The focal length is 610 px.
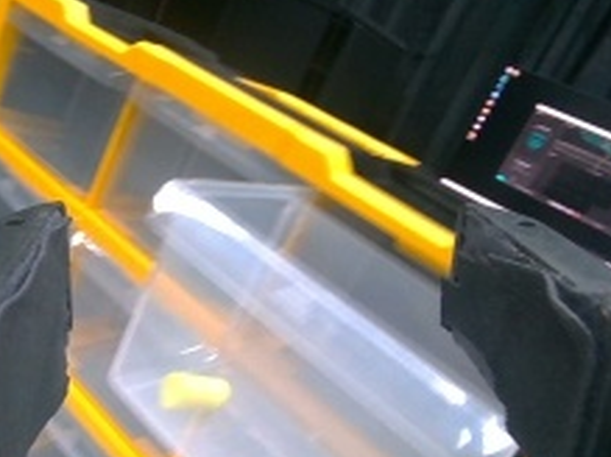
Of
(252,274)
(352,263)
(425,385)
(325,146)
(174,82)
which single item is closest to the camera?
(425,385)

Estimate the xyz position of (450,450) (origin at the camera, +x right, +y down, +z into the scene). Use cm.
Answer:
(3.3, 5.1, 15.0)

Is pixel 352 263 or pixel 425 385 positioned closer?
pixel 425 385

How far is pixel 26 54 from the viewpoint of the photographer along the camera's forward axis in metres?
0.360

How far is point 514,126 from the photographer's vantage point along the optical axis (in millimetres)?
1627

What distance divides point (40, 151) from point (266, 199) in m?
0.195

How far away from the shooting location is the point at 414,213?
26.0 cm

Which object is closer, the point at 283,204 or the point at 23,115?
the point at 283,204

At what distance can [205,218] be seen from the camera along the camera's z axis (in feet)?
0.600

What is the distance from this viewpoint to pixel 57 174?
1.145ft

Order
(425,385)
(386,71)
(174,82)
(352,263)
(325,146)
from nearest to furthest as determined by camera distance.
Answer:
(425,385), (352,263), (325,146), (174,82), (386,71)

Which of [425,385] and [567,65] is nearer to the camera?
[425,385]

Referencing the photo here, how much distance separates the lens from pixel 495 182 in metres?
1.641

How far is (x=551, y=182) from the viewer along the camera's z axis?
1591mm

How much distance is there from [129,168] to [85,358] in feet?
0.378

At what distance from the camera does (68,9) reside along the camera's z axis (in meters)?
0.330

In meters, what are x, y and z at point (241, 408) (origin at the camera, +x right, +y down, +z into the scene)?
(-0.020, 0.055, 0.186)

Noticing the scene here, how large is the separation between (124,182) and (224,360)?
16.8 cm

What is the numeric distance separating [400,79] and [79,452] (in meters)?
1.829

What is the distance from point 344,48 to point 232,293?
146.5cm

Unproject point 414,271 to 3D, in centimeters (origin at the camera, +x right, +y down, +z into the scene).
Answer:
(3.8, 1.5, 23.0)

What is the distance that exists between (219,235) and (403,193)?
5.18 inches

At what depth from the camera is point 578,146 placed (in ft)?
5.153
